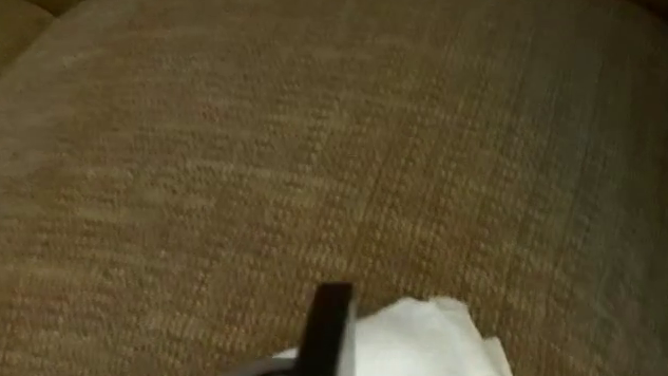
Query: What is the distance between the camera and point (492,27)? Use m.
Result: 0.461m
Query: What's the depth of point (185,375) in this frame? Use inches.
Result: 14.1in
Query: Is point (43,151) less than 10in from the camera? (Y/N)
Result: N
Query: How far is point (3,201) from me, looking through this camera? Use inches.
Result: 17.6in
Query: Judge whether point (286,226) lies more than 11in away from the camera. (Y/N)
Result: Y
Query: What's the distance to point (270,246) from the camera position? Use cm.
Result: 38.2cm
